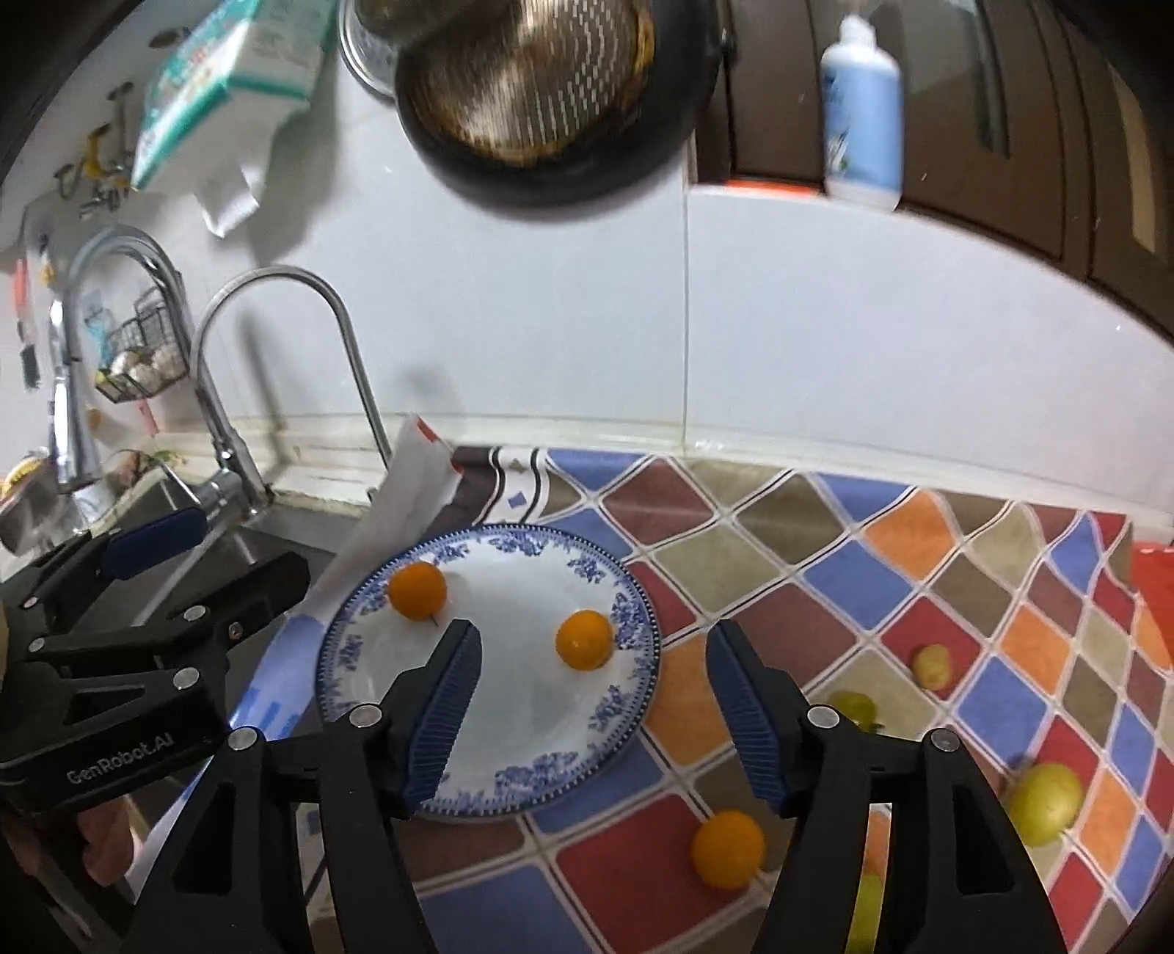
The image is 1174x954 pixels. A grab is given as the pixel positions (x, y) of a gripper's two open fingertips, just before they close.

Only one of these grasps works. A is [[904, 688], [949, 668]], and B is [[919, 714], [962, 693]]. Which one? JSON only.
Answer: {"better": "A", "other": "misses"}

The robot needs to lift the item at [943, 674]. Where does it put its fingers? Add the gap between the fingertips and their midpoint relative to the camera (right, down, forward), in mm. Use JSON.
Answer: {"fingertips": [[900, 669], [949, 691]], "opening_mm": 39, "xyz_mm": [203, 106, 206]}

